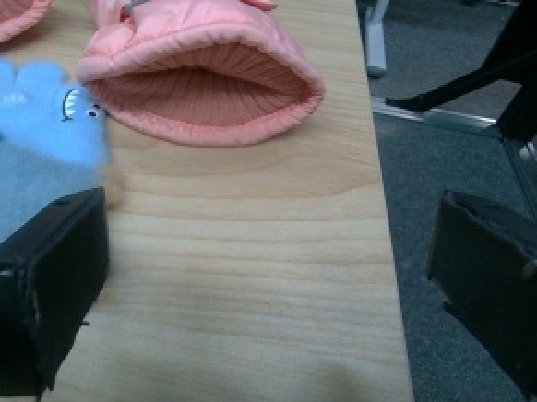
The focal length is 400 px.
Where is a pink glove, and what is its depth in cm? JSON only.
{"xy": [205, 23], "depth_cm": 14.3}
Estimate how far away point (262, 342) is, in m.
0.120
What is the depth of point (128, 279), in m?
0.129
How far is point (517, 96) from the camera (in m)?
1.157
